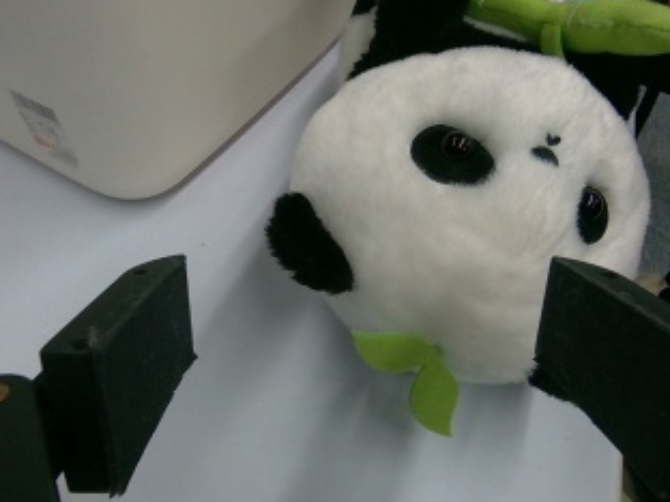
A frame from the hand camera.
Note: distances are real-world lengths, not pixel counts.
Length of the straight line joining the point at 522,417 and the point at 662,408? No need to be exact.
0.15 m
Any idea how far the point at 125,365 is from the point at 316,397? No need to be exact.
0.14 m
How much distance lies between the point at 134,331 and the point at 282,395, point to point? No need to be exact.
0.13 m
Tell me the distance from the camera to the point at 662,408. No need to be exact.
0.07 m
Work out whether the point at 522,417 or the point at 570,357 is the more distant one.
the point at 522,417
